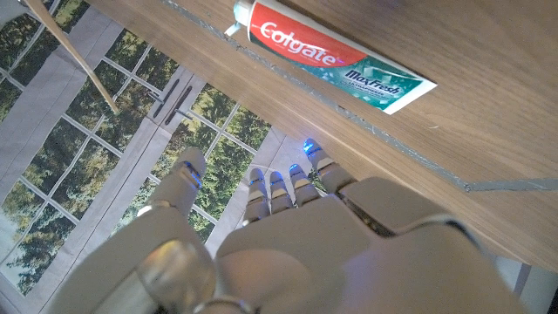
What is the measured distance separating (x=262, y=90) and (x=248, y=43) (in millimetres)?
113

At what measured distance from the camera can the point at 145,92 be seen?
0.58m

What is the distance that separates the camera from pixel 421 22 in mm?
128

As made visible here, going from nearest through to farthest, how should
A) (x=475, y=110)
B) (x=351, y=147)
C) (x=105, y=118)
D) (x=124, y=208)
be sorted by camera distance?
(x=475, y=110), (x=351, y=147), (x=124, y=208), (x=105, y=118)

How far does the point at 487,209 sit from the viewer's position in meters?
0.26

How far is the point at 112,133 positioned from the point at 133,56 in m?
0.23

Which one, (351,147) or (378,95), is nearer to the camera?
(378,95)

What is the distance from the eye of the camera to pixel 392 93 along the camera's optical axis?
7.16 inches

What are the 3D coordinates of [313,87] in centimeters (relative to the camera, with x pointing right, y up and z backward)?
(5.3, 9.3, -26.7)

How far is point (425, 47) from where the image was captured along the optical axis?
13.9cm

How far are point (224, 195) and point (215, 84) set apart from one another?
0.28m

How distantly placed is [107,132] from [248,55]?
0.53 metres

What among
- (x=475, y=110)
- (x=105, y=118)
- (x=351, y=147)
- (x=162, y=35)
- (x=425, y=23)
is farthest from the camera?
(x=105, y=118)

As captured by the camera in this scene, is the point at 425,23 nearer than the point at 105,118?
Yes

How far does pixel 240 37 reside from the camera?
0.27 m

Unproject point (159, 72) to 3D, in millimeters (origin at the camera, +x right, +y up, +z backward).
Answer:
(-346, 245, -589)

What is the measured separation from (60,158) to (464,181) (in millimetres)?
915

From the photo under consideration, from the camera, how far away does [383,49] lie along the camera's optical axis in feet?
0.52

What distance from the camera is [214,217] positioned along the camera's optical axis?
20.07 inches

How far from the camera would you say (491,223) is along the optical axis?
11.30 inches

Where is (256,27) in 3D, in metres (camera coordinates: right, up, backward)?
(-0.016, 0.111, -0.175)

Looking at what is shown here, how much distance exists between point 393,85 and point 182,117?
0.54 m

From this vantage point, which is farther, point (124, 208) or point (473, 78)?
point (124, 208)
